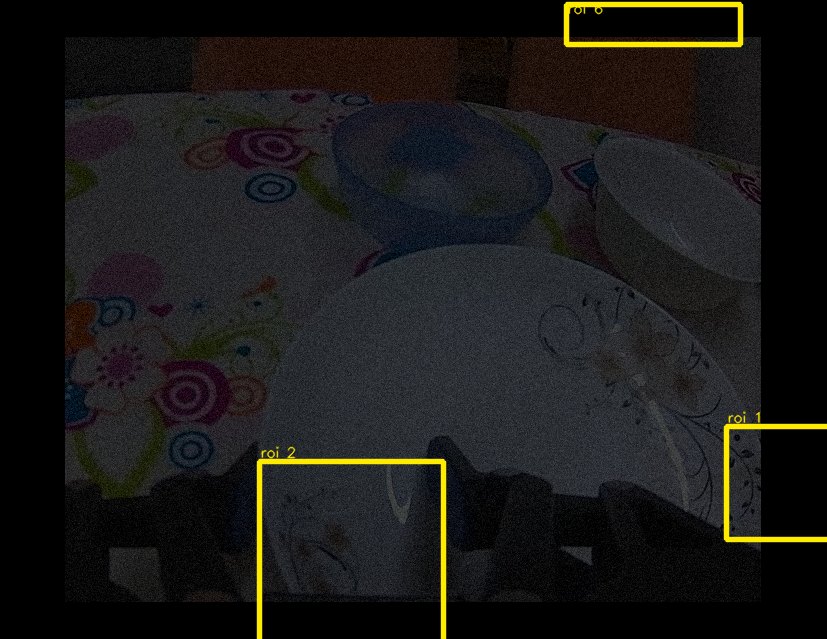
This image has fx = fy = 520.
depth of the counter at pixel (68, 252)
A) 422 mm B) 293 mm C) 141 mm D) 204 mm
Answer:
D
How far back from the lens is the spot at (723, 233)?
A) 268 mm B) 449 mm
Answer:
A
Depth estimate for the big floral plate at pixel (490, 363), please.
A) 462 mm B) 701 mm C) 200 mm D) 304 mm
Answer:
C
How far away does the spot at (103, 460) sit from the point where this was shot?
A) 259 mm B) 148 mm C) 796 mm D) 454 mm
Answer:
B
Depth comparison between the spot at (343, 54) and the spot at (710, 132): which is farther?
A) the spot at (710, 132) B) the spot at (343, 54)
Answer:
A
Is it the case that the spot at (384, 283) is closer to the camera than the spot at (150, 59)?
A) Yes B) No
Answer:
A
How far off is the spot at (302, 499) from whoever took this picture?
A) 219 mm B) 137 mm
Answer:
B
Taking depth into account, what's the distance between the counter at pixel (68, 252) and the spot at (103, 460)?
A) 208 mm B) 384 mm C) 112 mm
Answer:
C
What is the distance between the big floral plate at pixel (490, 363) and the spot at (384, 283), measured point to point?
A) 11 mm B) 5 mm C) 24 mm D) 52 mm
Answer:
D
